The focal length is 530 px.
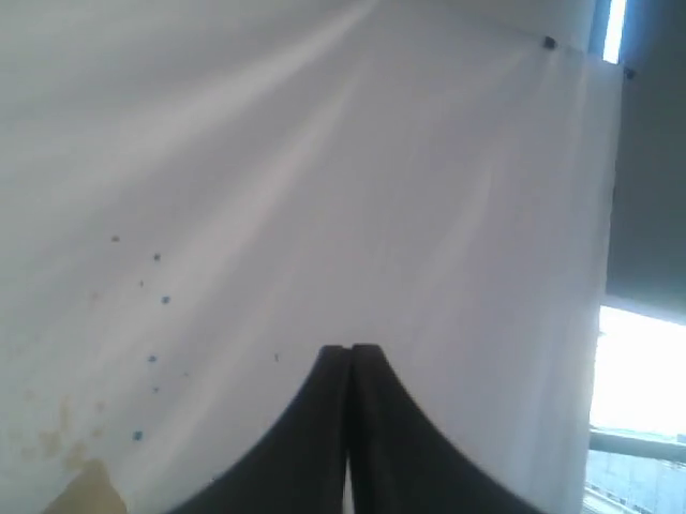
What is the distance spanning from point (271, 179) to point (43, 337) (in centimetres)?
37.0

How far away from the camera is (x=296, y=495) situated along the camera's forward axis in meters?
0.063

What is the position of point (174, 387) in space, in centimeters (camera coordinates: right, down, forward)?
(-23.2, 21.4, 73.6)

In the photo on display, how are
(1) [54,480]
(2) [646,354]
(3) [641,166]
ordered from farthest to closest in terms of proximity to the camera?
(2) [646,354] → (3) [641,166] → (1) [54,480]

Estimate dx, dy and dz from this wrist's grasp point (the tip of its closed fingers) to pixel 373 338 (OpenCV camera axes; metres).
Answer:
(0.049, 0.136, 0.715)

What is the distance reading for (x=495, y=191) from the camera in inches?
36.76

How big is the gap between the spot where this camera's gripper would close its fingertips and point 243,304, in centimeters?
67.5

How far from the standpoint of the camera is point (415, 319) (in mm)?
860

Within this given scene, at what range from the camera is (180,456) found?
0.732m

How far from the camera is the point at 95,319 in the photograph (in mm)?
708

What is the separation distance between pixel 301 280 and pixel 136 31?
1.398ft

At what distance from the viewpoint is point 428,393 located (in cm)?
85.7

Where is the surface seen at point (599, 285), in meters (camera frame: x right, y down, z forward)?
(0.473, 0.096, 0.976)

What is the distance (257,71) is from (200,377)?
18.11 inches

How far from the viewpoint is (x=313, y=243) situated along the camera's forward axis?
0.815 m

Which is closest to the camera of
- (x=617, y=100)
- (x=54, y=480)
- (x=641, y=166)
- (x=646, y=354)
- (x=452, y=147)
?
(x=54, y=480)

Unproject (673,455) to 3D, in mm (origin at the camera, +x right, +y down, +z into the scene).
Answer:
(988, 663, 1583)

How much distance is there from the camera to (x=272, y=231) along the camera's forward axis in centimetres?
79.6

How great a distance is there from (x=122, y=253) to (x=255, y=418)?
30.1 centimetres

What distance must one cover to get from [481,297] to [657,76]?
71.4cm

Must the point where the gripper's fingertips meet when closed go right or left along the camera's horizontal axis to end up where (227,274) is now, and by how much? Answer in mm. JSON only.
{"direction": "left", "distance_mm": 168}

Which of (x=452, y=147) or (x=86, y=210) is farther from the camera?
(x=452, y=147)

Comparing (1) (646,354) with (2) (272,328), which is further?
(1) (646,354)

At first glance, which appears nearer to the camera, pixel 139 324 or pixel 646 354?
pixel 139 324

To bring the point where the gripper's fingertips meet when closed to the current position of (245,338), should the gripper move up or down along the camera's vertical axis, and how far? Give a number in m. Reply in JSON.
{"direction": "down", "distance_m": 0.123}

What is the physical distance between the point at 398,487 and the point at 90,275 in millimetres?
730

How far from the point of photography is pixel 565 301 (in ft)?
3.113
